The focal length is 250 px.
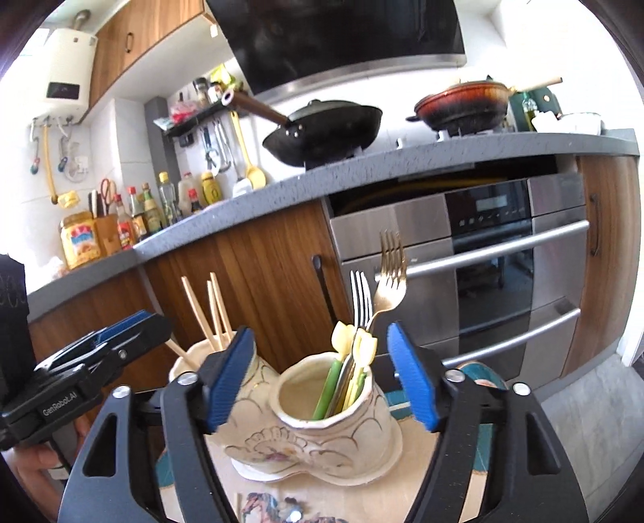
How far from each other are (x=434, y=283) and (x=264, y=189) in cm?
32.9

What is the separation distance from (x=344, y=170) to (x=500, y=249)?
28.1 cm

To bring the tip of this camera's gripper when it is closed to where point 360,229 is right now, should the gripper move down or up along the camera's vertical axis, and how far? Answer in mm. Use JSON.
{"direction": "up", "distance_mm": 96}

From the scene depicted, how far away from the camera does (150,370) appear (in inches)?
17.25

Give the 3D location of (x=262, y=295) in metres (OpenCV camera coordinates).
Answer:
(-0.114, 0.057, 0.461)

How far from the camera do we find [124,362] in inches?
3.76

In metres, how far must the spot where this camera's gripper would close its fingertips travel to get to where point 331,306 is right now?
0.301

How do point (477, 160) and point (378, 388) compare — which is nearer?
point (378, 388)

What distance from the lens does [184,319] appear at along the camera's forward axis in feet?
1.693

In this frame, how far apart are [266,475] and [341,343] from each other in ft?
0.524

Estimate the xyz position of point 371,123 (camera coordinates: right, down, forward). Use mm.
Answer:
(127, -371, 560)

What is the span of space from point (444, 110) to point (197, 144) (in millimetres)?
982

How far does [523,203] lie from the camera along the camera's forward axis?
0.335 metres

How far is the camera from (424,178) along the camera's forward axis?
0.452m

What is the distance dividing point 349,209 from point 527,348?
0.528 m

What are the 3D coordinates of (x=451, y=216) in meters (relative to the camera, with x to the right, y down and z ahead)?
(0.215, -0.083, 0.368)

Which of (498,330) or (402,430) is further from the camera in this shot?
(498,330)

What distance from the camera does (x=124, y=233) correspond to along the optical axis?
0.668m

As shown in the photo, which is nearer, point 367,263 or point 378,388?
point 378,388

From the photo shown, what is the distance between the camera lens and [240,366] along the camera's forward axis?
9.6 centimetres

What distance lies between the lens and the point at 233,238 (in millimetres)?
433

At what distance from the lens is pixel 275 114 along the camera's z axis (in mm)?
432

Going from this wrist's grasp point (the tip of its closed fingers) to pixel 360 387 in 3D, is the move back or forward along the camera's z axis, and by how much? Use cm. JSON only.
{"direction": "forward", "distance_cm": 3.0}

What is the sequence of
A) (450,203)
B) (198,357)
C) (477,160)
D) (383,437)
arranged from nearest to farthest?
(383,437), (198,357), (477,160), (450,203)

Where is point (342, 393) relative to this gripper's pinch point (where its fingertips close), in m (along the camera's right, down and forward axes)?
(0.014, 0.057, 0.036)

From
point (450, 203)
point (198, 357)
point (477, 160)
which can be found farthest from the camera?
point (450, 203)

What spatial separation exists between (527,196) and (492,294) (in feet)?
0.667
